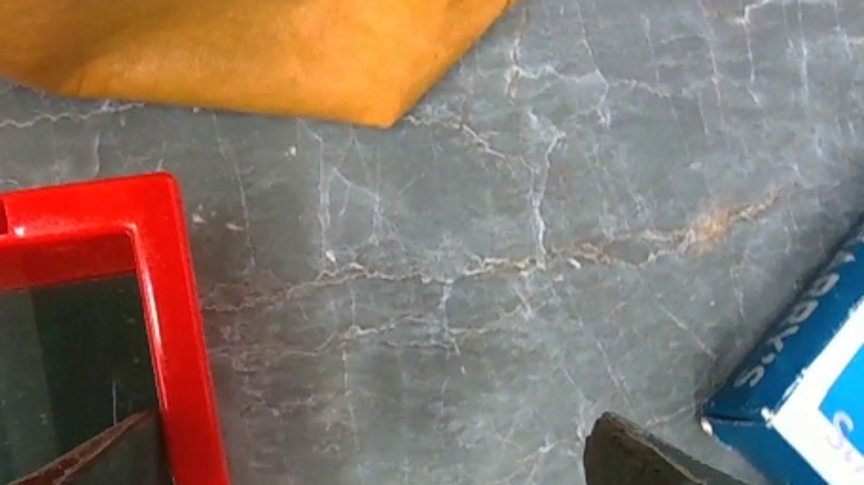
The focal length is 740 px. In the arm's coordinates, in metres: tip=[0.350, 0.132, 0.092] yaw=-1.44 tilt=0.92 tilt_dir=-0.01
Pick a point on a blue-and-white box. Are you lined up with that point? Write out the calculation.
Blue-and-white box: at (861, 406)
Spot straight below the gripper: (327, 408)
Offset right in the picture ~ 0.162 m
Offset up in the picture ~ -0.001 m
Picture right, in the arm's axes = (cos(yaw), sin(yaw)) = (cos(-1.44), sin(-1.44)) = (0.130, -0.991)
Picture up, in the arm's axes = (-sin(yaw), cos(yaw)) = (0.991, 0.130)
Move = offset right * picture right + offset up * picture up = 0.162 * (0.130, -0.991) + (-0.001) * (0.991, 0.130) = (0.020, -0.161) m
Goal = tip + move = (0.350, 0.132) + (0.020, -0.161) = (0.370, -0.029) m
Length of the move = sqrt(0.020**2 + (-0.161)**2) = 0.162 m
Lined up (within 0.02 m)? 0.162 >= 0.02, so no
